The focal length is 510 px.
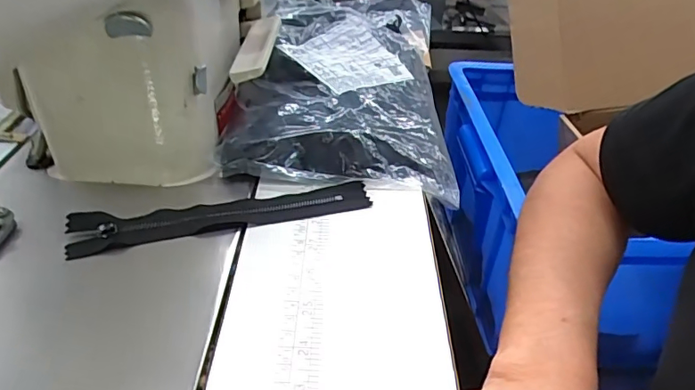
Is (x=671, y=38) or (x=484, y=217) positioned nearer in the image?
(x=484, y=217)

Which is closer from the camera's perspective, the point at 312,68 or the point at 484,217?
the point at 312,68

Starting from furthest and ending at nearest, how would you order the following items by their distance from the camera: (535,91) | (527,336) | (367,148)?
1. (535,91)
2. (367,148)
3. (527,336)

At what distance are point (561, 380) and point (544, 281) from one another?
6.3 cm

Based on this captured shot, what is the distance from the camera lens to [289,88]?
15.80 inches

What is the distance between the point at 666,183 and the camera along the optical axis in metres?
0.280

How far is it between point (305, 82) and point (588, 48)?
626 millimetres

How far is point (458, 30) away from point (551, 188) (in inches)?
95.19

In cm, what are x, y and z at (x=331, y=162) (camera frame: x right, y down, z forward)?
(-1.2, -2.3, 36.5)

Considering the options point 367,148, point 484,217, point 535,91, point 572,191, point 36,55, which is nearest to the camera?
point 36,55

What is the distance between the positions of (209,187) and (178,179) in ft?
0.072

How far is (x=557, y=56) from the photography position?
0.822 metres

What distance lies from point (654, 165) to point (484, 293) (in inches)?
12.58

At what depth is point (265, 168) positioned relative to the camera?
359mm

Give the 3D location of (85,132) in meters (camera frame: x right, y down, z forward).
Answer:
(-0.168, -0.040, 0.326)

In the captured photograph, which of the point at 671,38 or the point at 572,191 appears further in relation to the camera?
the point at 671,38

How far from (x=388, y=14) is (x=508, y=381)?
17.66 inches

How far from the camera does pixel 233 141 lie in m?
0.362

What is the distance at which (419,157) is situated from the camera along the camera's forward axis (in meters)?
0.393

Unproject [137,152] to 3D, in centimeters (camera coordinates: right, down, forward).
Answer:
(-14.0, -2.8, 33.9)

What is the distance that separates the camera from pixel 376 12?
0.583m

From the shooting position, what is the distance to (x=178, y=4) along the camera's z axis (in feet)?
0.983

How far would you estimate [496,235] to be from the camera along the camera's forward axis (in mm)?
529
